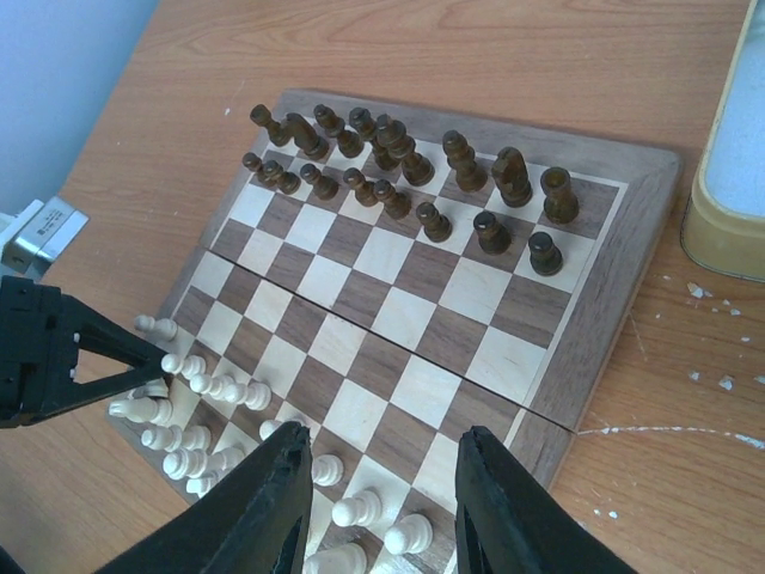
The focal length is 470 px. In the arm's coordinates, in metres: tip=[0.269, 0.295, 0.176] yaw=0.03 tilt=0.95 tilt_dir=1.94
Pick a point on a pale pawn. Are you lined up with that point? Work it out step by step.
Pale pawn: at (408, 537)
Spot straight below the gripper: (532, 463)
Gap right in the picture: about -0.048 m
Gap up in the picture: about -0.031 m
Picture right, in the arm's axes = (cos(yaw), sin(yaw)) = (cos(0.03), sin(0.03)) = (1.000, 0.030)
Picture up, in the arm's axes = (-sin(yaw), cos(yaw)) = (-0.030, 1.000)
Move = gap right * picture right + gap up * picture up = -0.048 * (1.000, 0.030) + (-0.031) * (-0.030, 1.000) = (-0.047, -0.032) m
Target = tip + move = (0.269, 0.295) + (-0.047, -0.032) = (0.222, 0.263) m
Length of the move = sqrt((-0.047)^2 + (-0.032)^2) = 0.057 m
Lined up (within 0.02 m)? 0.057 >= 0.02, so no
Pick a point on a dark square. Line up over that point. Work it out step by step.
Dark square: at (530, 311)
Spot straight below the gripper: (532, 463)
Gap right in the picture: about 0.011 m
Gap up in the picture: about 0.069 m
Picture right, in the arm's axes = (cos(yaw), sin(yaw)) = (cos(0.03), sin(0.03)) = (1.000, 0.030)
Picture up, in the arm's axes = (-sin(yaw), cos(yaw)) = (-0.030, 1.000)
Move = gap right * picture right + gap up * picture up = 0.011 * (1.000, 0.030) + 0.069 * (-0.030, 1.000) = (0.009, 0.069) m
Target = tip + move = (0.269, 0.295) + (0.009, 0.069) = (0.278, 0.364) m
Length of the move = sqrt(0.009^2 + 0.069^2) = 0.070 m
Lined up before the move (within 0.02 m)? 0.070 >= 0.02, so no
